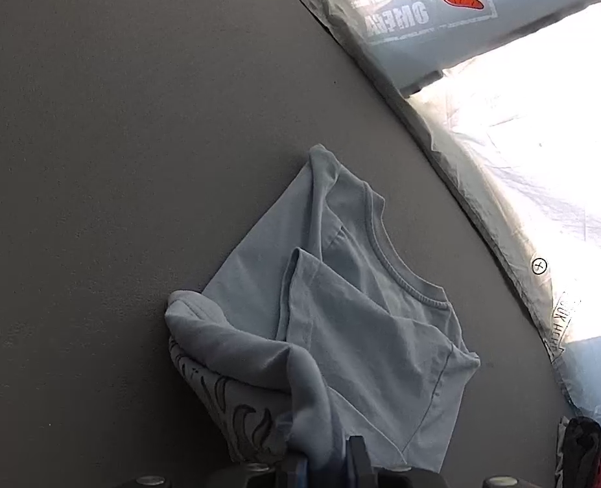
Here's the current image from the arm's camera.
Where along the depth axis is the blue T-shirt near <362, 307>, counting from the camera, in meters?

0.383

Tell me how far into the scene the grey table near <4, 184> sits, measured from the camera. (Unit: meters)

0.244

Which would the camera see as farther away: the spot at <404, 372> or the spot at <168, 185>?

spot at <404, 372>

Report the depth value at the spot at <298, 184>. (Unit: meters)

0.413

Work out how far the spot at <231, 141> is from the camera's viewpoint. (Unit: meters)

0.388

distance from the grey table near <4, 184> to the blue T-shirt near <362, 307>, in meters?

0.278

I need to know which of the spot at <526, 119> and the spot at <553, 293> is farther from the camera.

spot at <553, 293>

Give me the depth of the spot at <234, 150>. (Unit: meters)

0.387

